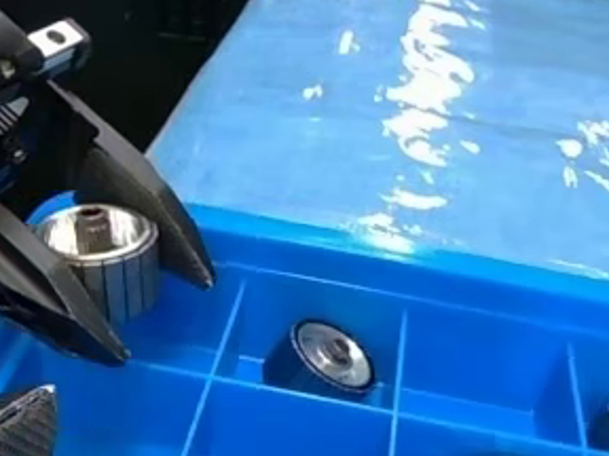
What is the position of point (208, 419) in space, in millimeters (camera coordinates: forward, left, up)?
(238, 28, -56)

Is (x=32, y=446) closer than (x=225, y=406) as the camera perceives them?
Yes

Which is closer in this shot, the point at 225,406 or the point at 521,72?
the point at 225,406

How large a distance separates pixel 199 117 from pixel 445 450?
0.935ft

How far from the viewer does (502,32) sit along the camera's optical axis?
25.59 inches

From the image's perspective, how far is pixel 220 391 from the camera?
0.24 m

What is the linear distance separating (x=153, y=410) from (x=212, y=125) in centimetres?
24.9

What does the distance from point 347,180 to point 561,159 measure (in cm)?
13.4

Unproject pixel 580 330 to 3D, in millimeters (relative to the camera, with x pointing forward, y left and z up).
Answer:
(271, -88, -33)

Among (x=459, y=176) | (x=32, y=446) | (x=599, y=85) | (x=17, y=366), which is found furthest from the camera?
(x=599, y=85)

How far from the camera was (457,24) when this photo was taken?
2.141 ft

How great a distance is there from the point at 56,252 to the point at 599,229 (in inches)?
11.67

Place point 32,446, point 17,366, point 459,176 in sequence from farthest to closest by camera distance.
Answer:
point 459,176 → point 17,366 → point 32,446

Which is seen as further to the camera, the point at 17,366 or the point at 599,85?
the point at 599,85

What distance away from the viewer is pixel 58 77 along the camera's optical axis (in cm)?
24.9

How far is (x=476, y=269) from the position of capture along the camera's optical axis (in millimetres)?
270

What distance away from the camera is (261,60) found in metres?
0.55

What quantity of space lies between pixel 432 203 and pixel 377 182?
0.03 metres

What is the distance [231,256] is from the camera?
27.2cm

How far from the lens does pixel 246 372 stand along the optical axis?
0.28 metres

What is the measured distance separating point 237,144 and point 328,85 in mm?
107

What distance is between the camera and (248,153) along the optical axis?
0.44 m

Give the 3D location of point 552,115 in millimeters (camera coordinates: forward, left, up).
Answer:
(535, -153, 69)
